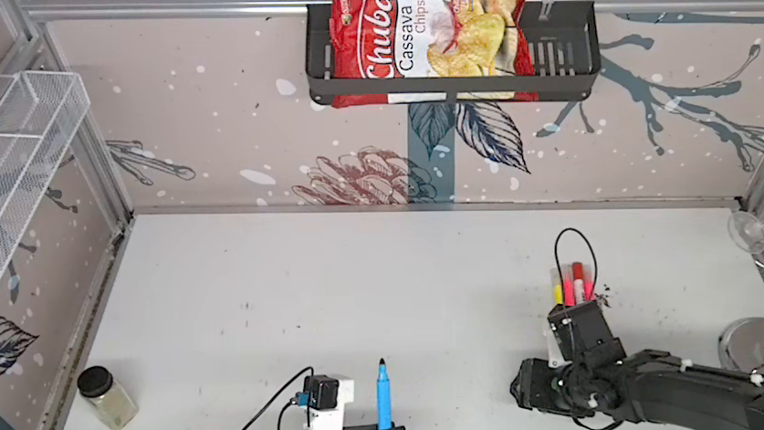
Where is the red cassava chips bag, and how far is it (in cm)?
(396, 36), 89.9 cm
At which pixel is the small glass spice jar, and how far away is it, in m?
(100, 389), 0.884 m
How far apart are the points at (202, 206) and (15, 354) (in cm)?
42.8
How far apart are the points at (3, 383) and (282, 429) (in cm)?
48.9
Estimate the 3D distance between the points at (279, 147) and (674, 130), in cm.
69.6
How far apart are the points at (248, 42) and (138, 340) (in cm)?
50.2
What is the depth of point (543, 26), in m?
0.949
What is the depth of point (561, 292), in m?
1.098
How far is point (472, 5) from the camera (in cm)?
86.7
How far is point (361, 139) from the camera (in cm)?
117.1
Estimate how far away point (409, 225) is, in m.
1.268
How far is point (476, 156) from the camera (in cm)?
120.6
